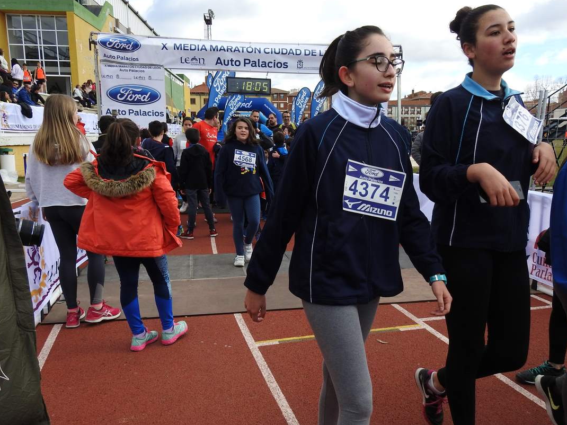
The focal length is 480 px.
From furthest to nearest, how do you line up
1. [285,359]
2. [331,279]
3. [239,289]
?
[239,289] → [285,359] → [331,279]

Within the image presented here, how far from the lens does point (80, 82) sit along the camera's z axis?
114 feet

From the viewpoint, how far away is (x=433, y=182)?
2.08 metres

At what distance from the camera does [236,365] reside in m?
3.60

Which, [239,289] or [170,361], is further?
[239,289]

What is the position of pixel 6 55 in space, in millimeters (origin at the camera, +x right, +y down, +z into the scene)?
(-18501, -10440, 33899)

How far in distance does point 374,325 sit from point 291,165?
9.49ft

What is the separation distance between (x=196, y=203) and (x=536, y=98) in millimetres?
11341

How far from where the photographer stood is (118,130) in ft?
12.0

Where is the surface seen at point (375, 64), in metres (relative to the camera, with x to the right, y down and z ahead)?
(0.35, -0.56, 1.85)

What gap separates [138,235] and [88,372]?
1062 millimetres

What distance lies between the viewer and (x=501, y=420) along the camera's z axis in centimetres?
281

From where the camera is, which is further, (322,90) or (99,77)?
(99,77)

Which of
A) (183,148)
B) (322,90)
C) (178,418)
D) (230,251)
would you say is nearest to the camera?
(322,90)

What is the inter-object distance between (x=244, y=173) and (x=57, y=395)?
372 centimetres

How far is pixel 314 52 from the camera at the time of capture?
11.0 m

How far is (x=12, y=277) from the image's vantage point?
1.62m

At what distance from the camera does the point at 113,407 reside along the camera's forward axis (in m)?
3.07

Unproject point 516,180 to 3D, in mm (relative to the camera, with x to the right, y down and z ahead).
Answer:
(1038, -143, 2104)

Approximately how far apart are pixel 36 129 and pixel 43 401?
18.9 metres

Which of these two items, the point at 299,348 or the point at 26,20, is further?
the point at 26,20

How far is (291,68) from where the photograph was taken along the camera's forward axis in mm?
11039

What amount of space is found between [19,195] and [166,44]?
6.21m
